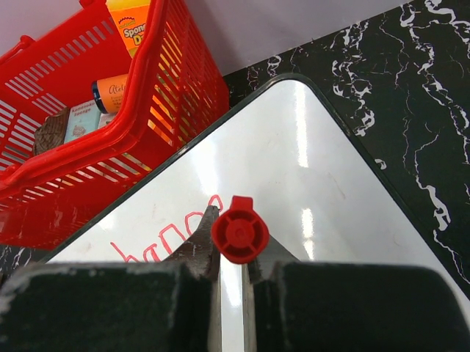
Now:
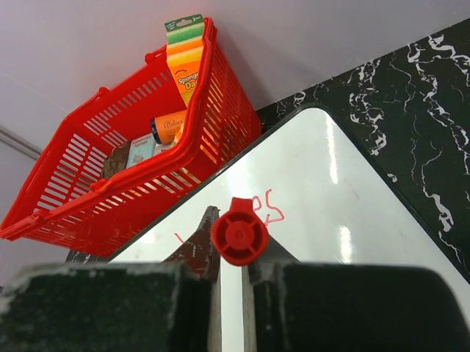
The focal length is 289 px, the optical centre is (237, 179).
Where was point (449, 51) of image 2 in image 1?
[448, 16]
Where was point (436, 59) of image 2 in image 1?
[433, 25]
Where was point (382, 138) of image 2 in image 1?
[370, 116]
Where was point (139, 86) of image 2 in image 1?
[74, 38]
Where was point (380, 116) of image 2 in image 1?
[367, 90]
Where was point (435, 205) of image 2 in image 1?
[430, 199]
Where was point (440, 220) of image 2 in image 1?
[436, 217]
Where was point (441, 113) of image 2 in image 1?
[438, 89]
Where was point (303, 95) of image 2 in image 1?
[278, 60]
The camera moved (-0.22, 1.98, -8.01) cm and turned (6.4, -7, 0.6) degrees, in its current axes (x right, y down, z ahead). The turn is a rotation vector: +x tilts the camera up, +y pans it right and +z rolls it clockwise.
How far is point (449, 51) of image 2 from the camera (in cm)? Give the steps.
Match in image 1: (448, 16)
Lens distortion: small
With the camera's turn undone = (448, 16) rotated by (-6.4, 7, -0.6) degrees = (491, 40)
Shift in x = 491 - 449 = 42 px
Pixels from centre = 491 - 237 = 254 px
Depth = (focal length * move right - pixels from centre * move ahead) / shift = (289 * (-0.22) - 254 * (-8.01)) / 42 = (-63.58 - (-2034.54)) / 42 = 1970.96 / 42 = 46.9 cm
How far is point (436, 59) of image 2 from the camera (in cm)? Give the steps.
Match in image 1: (433, 25)
Lens distortion: small
With the camera's turn undone = (433, 25) rotated by (-6.4, 7, -0.6) degrees = (475, 50)
Shift in x = 475 - 436 = 39 px
Pixels from centre = 475 - 237 = 238 px
Depth = (focal length * move right - pixels from centre * move ahead) / shift = (289 * (-0.22) - 238 * (-8.01)) / 39 = (-63.58 - (-1906.38)) / 39 = 1842.8 / 39 = 47.3 cm
